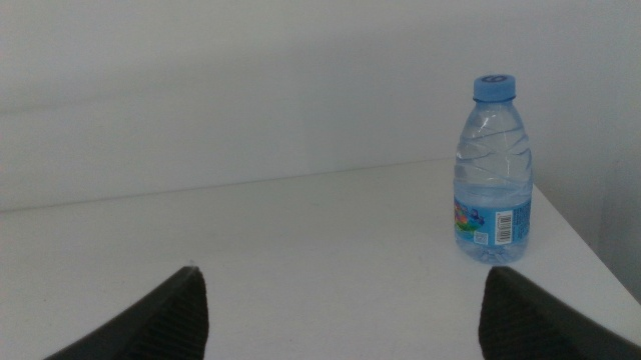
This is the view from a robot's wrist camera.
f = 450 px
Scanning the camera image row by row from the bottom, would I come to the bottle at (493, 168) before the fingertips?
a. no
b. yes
a. no

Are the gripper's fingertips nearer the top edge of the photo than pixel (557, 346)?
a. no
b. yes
b. yes

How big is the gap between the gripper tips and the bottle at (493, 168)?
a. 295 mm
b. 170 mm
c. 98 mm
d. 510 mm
a. 295 mm

